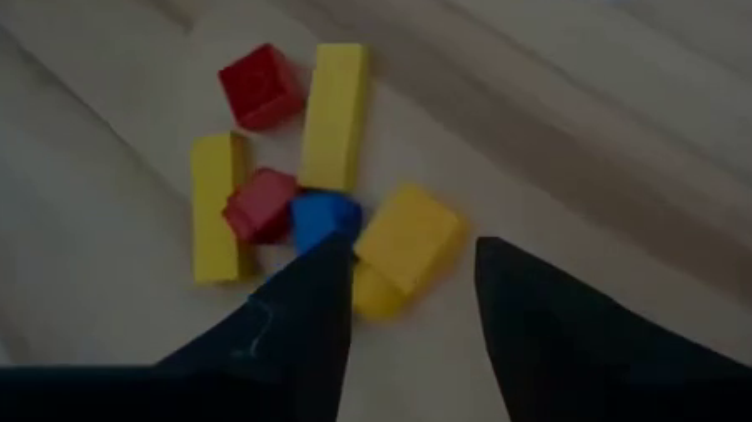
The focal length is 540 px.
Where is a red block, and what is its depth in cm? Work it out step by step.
Location: (257, 80)
Edge pixels: (245, 58), (277, 122)
Size in the image = √((277 - 245)² + (122 - 58)²) = 72 px
Physical size ≈ 3.6 cm
Depth = focal length · physical size / size in the image = 540 · 3.6 / 72 = 27.0 cm
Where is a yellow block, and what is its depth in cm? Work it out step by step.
Location: (339, 75)
Edge pixels: (306, 112), (362, 120)
Size in the image = √((362 - 306)² + (120 - 112)²) = 57 px
Physical size ≈ 2.8 cm
Depth = focal length · physical size / size in the image = 540 · 2.8 / 57 = 26.5 cm
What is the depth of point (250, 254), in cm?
27.0
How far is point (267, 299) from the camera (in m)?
0.075
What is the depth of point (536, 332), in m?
0.077
